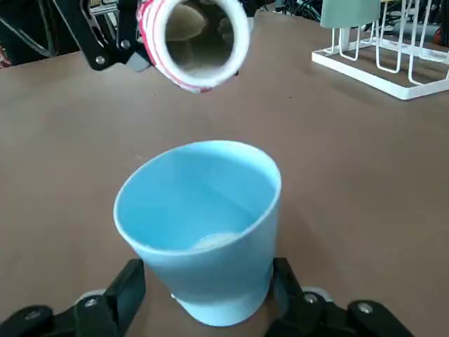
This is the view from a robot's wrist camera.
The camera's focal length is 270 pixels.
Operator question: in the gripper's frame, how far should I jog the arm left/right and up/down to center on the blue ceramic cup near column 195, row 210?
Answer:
Left by 0.9 cm, up by 3.0 cm
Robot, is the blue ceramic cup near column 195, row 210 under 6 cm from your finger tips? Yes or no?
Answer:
Yes
